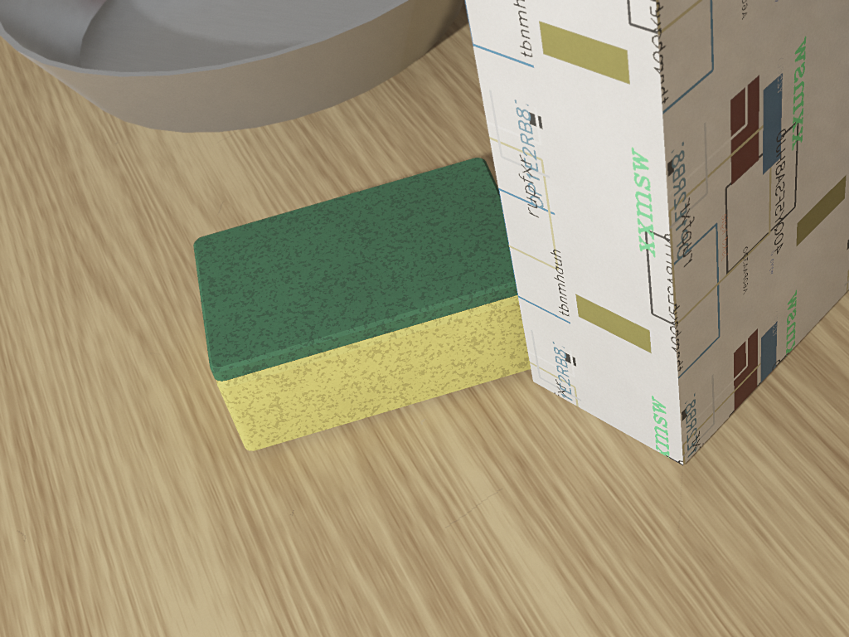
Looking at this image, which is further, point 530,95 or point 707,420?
point 707,420

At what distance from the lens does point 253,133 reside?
52.0 centimetres

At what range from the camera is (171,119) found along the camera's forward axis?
0.518 metres

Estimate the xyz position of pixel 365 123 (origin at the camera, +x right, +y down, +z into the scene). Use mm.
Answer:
(-25, -80, 510)

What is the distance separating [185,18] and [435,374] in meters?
0.291

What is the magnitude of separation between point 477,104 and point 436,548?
218mm

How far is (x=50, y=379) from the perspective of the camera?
0.433 meters

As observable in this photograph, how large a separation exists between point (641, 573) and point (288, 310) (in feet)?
0.426

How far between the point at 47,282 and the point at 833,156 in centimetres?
29.1

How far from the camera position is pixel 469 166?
16.16 inches

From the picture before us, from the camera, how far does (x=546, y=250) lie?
1.107 feet

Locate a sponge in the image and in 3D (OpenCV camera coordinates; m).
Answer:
[361, 303], at (-0.019, -0.004, 0.372)

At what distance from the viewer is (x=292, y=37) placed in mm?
562

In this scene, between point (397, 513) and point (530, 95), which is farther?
point (397, 513)

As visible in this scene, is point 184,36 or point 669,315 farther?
point 184,36

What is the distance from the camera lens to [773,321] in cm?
36.0

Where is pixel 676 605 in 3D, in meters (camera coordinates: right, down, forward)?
(0.067, 0.075, 0.324)

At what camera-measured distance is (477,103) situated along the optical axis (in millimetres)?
505
